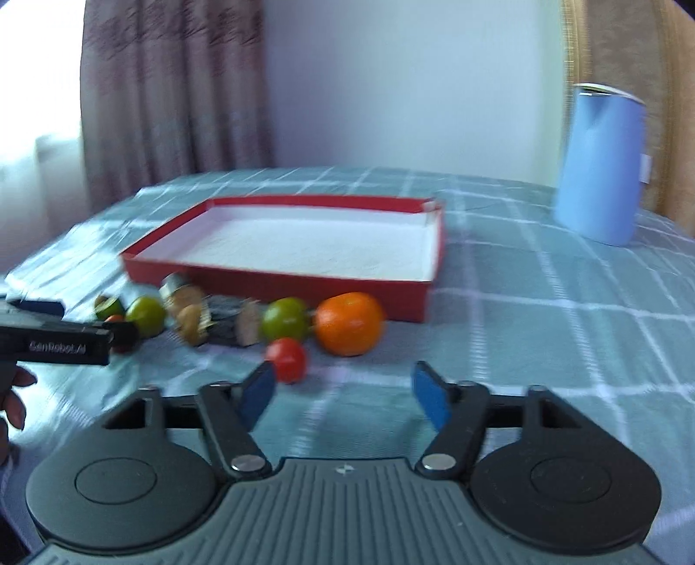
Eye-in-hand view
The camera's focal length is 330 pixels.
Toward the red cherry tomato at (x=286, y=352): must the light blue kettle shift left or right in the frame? left
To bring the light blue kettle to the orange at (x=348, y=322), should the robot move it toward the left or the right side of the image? left
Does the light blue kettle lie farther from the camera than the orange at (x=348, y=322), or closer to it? farther
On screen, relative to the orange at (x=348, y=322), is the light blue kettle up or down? up
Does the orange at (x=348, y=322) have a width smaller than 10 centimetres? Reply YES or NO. YES
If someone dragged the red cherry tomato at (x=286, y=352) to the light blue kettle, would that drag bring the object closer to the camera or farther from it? farther
